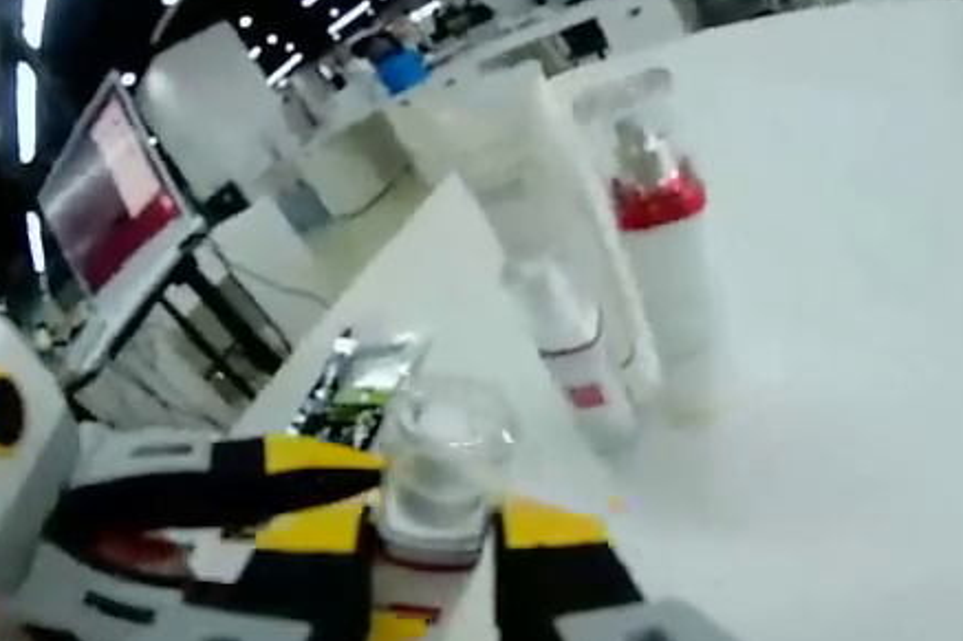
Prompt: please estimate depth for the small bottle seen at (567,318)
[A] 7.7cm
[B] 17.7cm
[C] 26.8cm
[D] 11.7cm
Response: [B]

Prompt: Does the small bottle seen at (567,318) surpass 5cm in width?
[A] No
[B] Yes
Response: [A]

